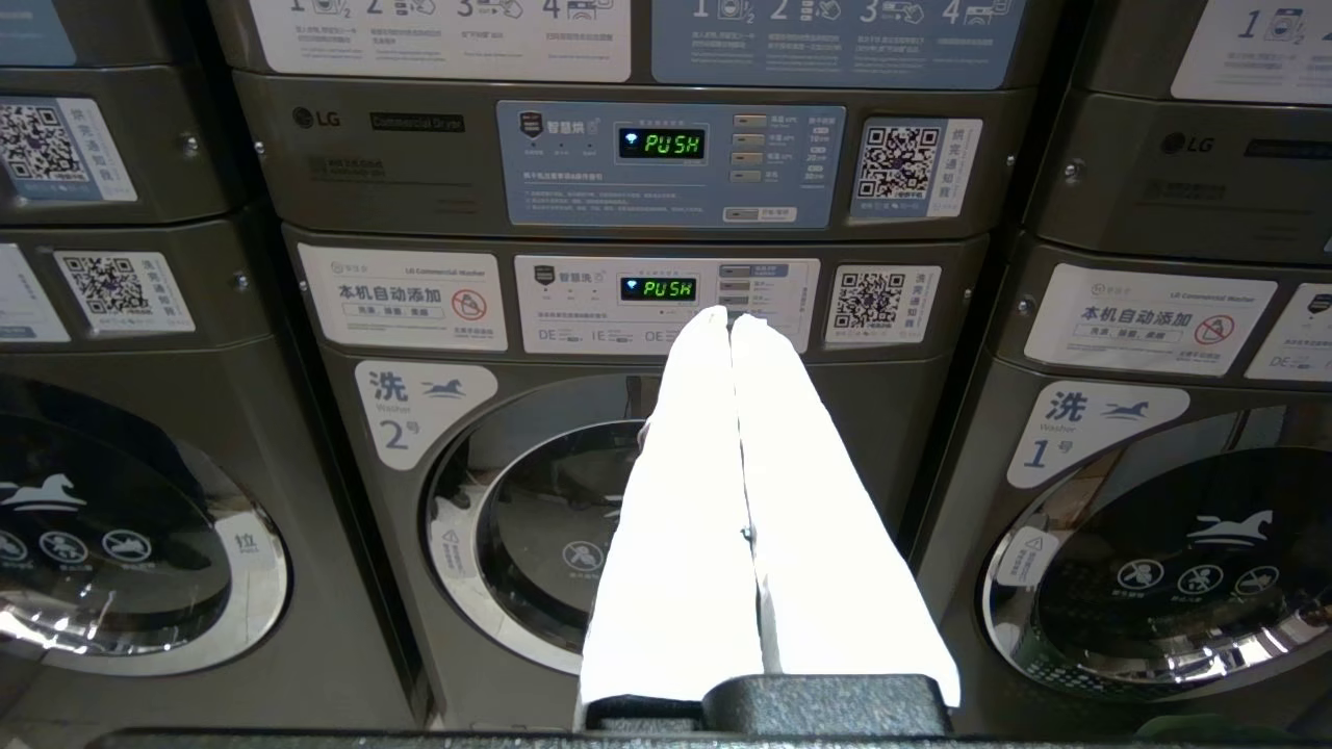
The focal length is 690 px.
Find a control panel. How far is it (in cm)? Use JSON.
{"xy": [667, 287], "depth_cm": 64.0}
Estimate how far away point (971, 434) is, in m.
0.775
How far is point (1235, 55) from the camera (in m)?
0.515
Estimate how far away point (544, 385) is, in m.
0.705
